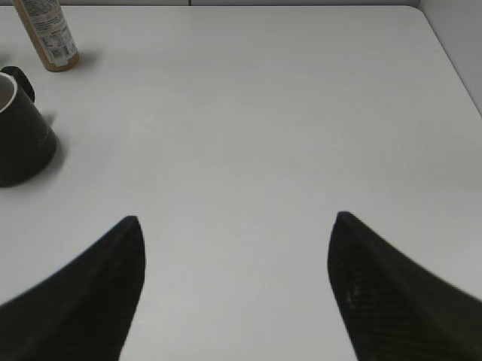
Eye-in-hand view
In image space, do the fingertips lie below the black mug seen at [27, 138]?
Yes.
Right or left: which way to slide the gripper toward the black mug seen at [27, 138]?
Left for the black mug seen at [27, 138].
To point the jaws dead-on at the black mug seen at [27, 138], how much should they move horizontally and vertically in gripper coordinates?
Go 0.207 metres to the left and 0.056 metres down.
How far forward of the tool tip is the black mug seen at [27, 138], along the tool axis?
Looks like 0.258 metres.
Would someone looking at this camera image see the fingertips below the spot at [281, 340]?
No.
